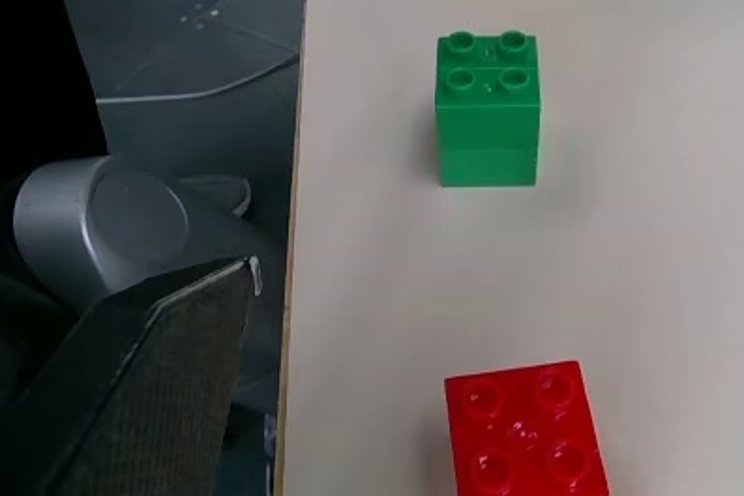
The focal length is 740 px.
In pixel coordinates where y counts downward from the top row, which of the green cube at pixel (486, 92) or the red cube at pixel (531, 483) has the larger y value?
the red cube
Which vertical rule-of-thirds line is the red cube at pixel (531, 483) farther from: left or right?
left
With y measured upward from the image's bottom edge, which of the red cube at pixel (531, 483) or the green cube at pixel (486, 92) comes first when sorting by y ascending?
the red cube
